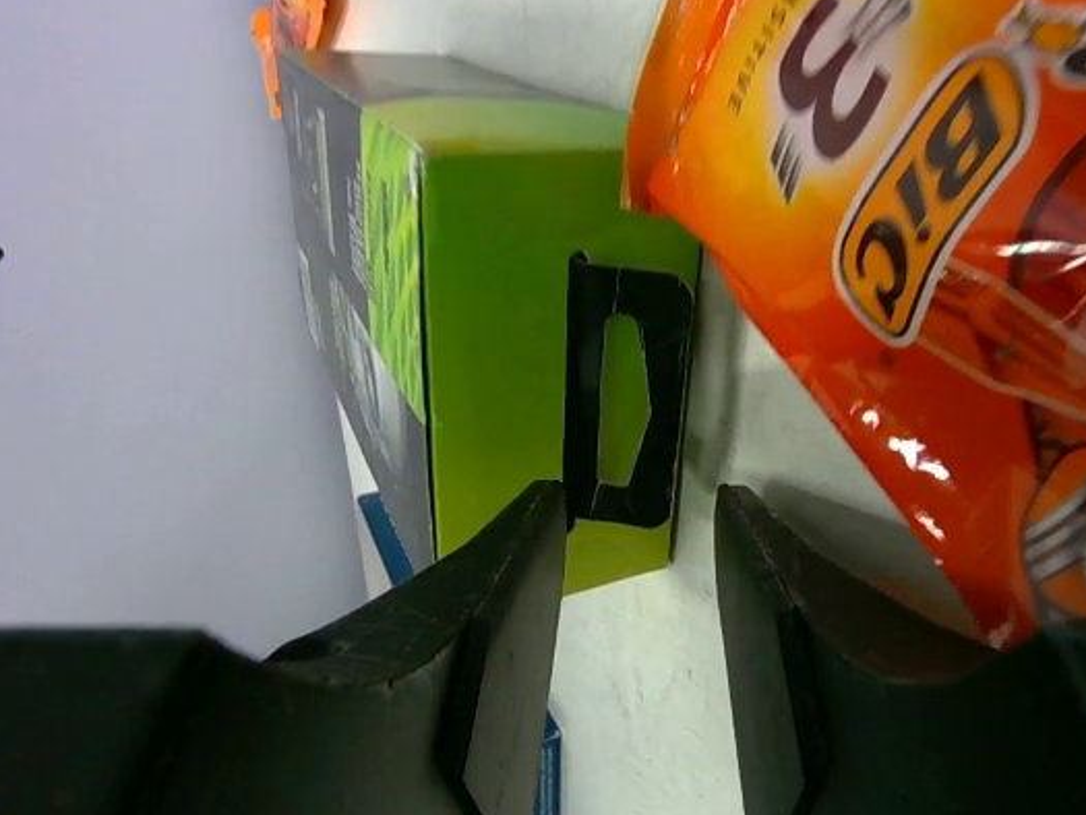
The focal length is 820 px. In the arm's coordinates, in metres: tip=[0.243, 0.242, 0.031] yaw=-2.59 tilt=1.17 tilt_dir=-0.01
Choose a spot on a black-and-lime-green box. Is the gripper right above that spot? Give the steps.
Black-and-lime-green box: pixel (501, 315)
Where the gripper would land: (735, 464)
Gap right in the picture ≈ -0.011 m
Gap up in the picture ≈ 0.032 m
Picture right, in the arm's axes = (cos(yaw), sin(yaw)) = (cos(-2.59), sin(-2.59)) = (-0.852, -0.524)
Picture up, in the arm's axes = (-sin(yaw), cos(yaw)) = (0.524, -0.852)
Move = gap right × picture right + gap up × picture up = -0.011 × (-0.852, -0.524) + 0.032 × (0.524, -0.852) = (0.026, -0.021) m
New position = tip + move = (0.243, 0.242) + (0.026, -0.021) = (0.269, 0.221) m
Length of the move = √(0.026² + (-0.021)²) = 0.033 m
Lined up (within 0.02 m)? 0.033 ≥ 0.02, so no
